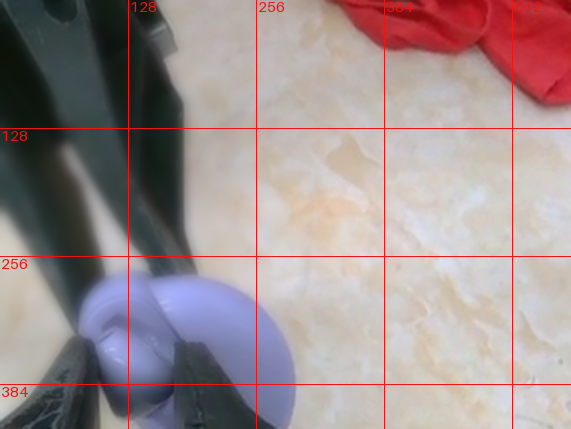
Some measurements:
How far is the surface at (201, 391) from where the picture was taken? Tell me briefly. Roughly 11 cm from the viewpoint.
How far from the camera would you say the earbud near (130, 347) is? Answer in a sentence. Its depth is about 15 cm.
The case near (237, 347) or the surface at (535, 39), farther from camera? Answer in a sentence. It would be the surface at (535, 39).
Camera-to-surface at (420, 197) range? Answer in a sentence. It's roughly 50 cm from the lens.
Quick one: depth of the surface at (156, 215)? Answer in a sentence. The surface at (156, 215) sits about 20 cm away.
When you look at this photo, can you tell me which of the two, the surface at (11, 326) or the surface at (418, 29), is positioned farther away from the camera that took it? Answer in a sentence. The more distant is the surface at (418, 29).
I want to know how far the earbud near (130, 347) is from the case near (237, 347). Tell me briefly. Estimated: 2 cm.
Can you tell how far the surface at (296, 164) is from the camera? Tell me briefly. 50 cm.
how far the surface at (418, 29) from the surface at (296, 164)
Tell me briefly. Best guess: 14 cm.
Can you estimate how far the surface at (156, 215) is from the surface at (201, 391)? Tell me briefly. roughly 9 cm
